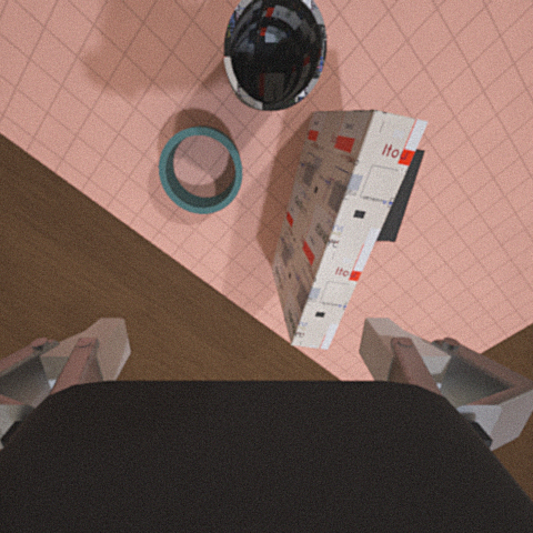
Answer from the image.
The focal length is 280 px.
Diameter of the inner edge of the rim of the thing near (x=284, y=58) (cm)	7
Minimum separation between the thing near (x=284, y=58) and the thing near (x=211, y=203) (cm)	4
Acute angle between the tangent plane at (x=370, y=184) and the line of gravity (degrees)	90
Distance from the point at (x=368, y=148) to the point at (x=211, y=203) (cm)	19
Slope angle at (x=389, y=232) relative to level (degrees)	0
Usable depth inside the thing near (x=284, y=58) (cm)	10
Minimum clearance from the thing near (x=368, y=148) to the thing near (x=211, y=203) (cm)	7
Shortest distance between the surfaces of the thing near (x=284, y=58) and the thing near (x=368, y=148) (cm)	3
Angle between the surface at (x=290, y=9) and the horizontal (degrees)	89
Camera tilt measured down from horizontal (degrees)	61
